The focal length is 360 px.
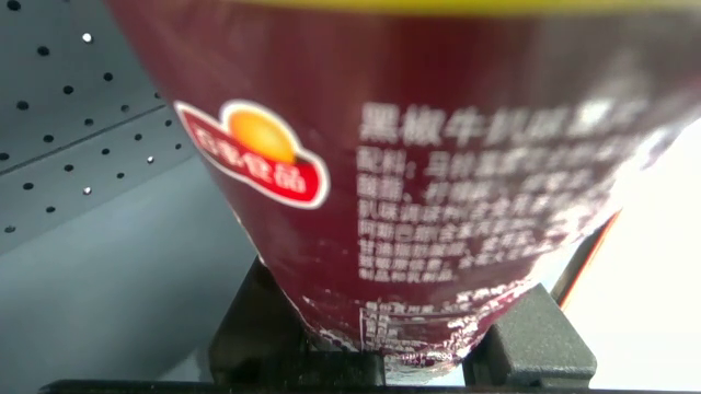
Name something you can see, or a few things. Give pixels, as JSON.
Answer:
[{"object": "held can", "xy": [439, 197]}]

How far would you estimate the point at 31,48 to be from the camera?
200 millimetres

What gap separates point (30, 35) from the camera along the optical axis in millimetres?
196
